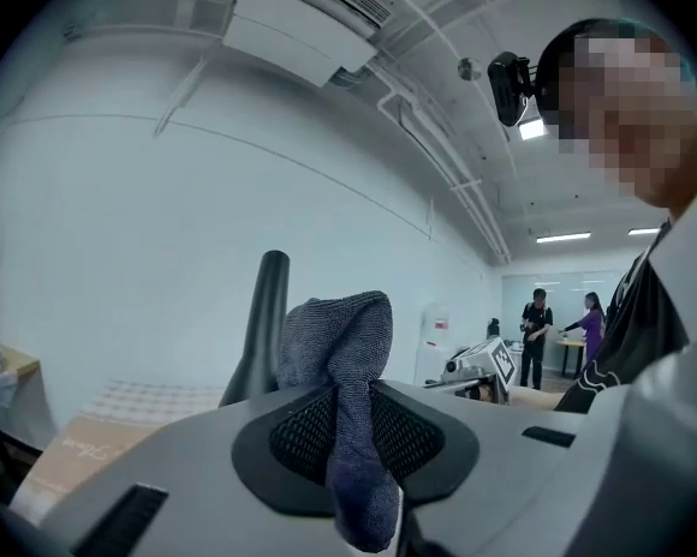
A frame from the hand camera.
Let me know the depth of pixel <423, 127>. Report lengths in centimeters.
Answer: Approximately 130.6 cm.
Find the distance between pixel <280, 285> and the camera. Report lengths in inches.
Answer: Approximately 9.0 in.
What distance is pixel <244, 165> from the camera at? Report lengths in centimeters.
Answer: Approximately 92.1 cm.
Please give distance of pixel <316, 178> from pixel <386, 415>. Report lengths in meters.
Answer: Approximately 1.410 m.
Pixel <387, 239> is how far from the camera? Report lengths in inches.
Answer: Approximately 62.9 in.
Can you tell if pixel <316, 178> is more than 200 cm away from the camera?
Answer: No.
